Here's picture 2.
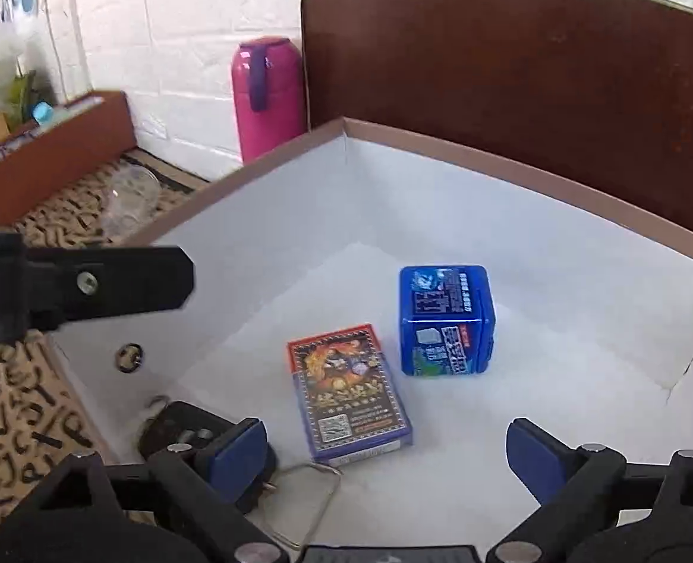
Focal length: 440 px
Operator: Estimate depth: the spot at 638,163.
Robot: 209 mm
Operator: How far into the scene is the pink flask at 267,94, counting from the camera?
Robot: 337 mm
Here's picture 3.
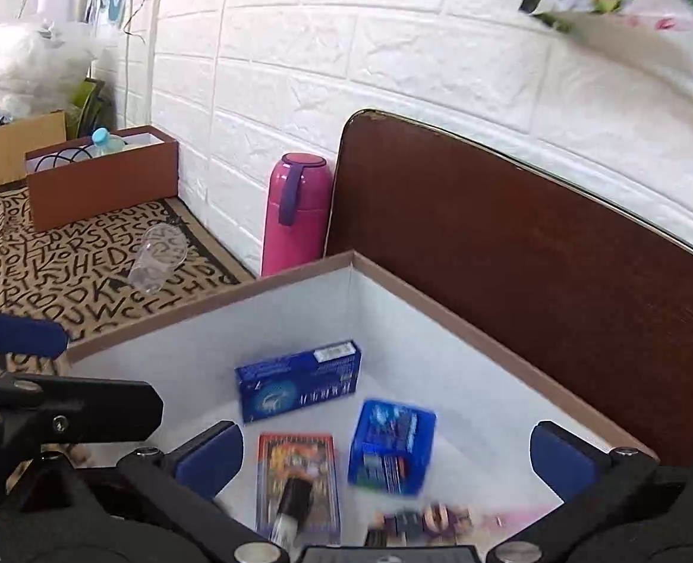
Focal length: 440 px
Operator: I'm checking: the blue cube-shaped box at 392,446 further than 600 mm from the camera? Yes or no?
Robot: no
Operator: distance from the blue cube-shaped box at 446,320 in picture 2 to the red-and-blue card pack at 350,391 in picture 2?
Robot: 71 mm
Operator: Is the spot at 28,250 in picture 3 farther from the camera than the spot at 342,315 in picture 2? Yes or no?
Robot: yes
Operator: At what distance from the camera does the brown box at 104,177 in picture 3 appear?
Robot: 672 mm
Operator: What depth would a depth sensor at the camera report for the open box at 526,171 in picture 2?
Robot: 253 mm
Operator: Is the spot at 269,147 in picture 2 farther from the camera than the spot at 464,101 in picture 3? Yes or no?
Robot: yes
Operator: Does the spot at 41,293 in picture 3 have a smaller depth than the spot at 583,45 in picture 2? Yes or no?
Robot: no
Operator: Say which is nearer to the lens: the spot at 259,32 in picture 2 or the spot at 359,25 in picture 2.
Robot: the spot at 359,25 in picture 2
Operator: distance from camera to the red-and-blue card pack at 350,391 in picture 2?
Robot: 262 mm
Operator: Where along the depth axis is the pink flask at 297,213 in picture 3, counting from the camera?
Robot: 411 mm
